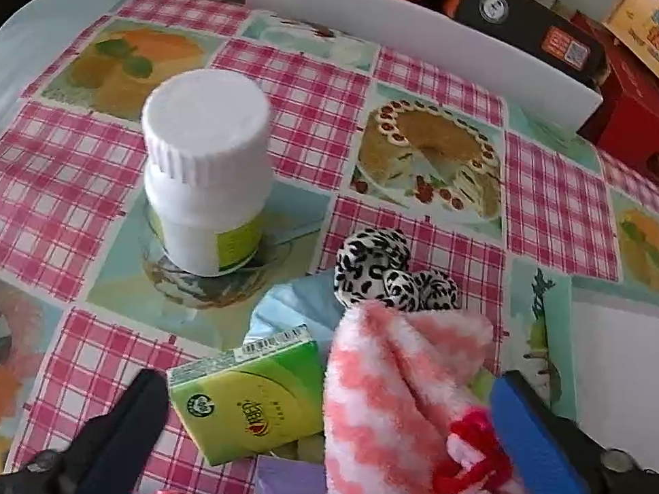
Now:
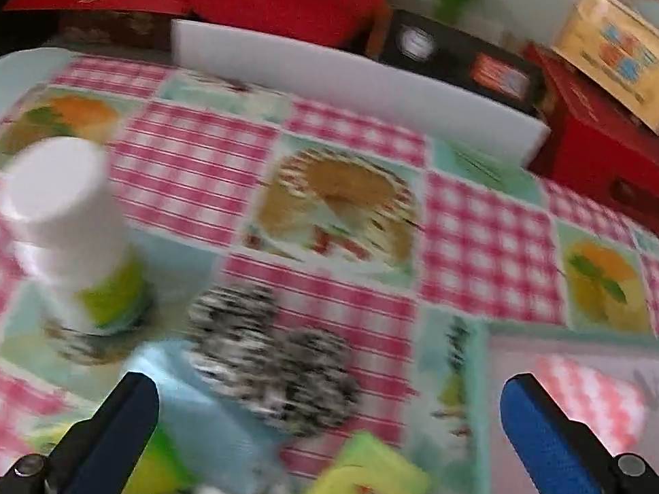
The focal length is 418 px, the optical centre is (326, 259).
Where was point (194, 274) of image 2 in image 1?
[308, 216]
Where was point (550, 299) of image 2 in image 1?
[607, 259]
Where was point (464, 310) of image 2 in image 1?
[543, 263]
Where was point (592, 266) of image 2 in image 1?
[639, 232]
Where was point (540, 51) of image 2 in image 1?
[591, 24]
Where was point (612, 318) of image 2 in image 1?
[654, 281]
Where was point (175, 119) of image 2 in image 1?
[264, 59]
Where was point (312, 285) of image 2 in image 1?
[418, 231]
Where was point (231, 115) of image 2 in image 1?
[320, 59]
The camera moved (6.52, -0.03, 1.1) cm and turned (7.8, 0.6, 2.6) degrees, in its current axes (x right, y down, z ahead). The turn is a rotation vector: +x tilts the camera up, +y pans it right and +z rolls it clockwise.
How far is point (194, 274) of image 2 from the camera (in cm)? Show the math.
Match in image 1: (308, 216)
Lens distortion: small
With the camera's turn undone = (308, 216) rotated by (-7.8, -0.6, -2.6) degrees = (303, 274)
Disparity in x = 303 - 194 = 109 px
Pixels from centre = 303 - 326 = -23 px
Depth = (focal length * move right - pixels from centre * move ahead) / disparity = (418 * 6.52 - (-23) * 1.1) / 109 = (2725.36 - (-25.3)) / 109 = 2750.66 / 109 = 25.2 cm
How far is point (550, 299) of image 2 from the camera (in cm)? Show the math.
Match in image 1: (607, 259)
Lens distortion: too large to triangulate
Depth by eye: about 28.6 cm
